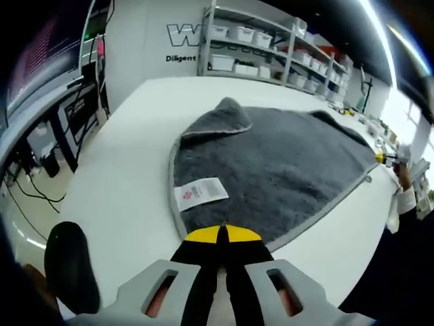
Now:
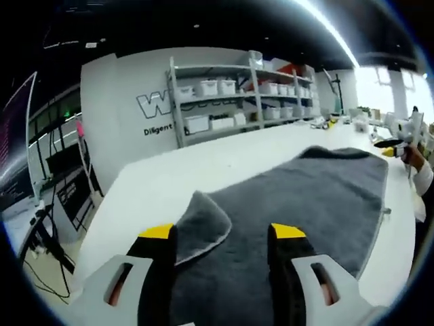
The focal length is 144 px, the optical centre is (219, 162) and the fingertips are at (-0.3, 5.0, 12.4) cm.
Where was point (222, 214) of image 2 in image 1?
[247, 115]
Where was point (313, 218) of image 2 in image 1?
[310, 147]
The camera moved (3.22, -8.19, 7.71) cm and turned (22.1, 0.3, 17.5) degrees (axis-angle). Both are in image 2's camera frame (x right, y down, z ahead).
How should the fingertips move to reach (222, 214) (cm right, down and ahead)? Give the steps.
Same point in image 1: (247, 115)
Lens distortion: too large to triangulate
Estimated depth: about 23.9 cm
Right of the camera: about 0.6 cm
Down from the camera: about 8.9 cm
Offset = (right, down, depth) - fingertips = (0.6, 8.9, 23.9) - (-0.3, 5.0, 12.4) = (0.9, 3.9, 11.5) cm
Between the fingers? no
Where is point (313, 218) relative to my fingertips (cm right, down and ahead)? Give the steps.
Same point in image 1: (310, 147)
Lens distortion: too large to triangulate
Estimated depth: about 18.8 cm
Right of the camera: about 15.5 cm
Down from the camera: about 9.1 cm
Offset = (right, down, depth) - fingertips = (15.5, 9.1, 18.8) - (-0.3, 5.0, 12.4) = (15.8, 4.1, 6.4) cm
Between the fingers? no
